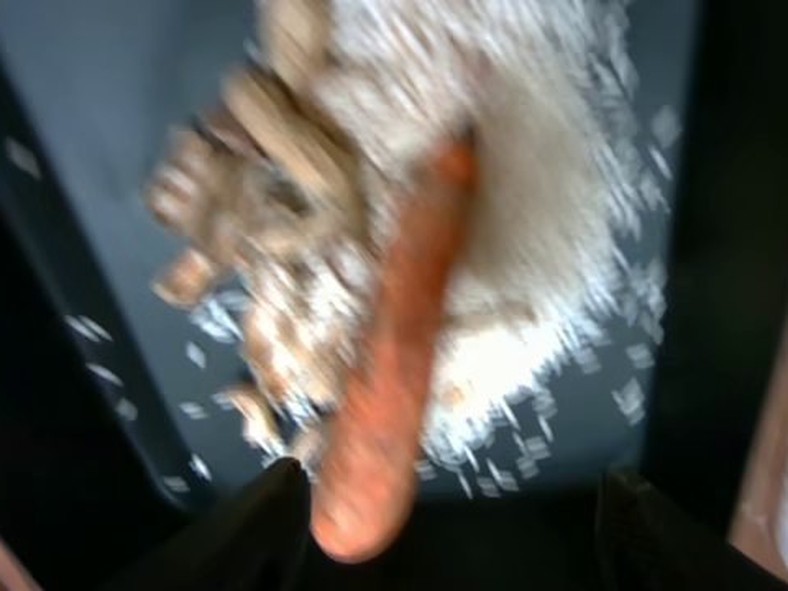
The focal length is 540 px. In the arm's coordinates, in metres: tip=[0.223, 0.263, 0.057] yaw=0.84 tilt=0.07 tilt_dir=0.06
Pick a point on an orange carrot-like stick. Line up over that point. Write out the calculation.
Orange carrot-like stick: at (366, 476)
Going straight down, the gripper lands at: (443, 358)
Offset right in the picture ≈ -0.020 m
Offset up in the picture ≈ -0.034 m
Picture right, in the arm's axes = (cos(yaw), sin(yaw)) = (cos(0.84), sin(0.84)) = (0.667, 0.745)
Picture up, in the arm's axes = (-sin(yaw), cos(yaw)) = (-0.745, 0.667)
Move = offset right × picture right + offset up × picture up = -0.020 × (0.667, 0.745) + (-0.034) × (-0.745, 0.667) = (0.012, -0.038) m
Target = tip + move = (0.223, 0.263) + (0.012, -0.038) = (0.235, 0.225) m
Length of the move = √(0.012² + (-0.038)²) = 0.040 m
Lined up before moving (within 0.02 m)? 0.040 ≥ 0.02, so no
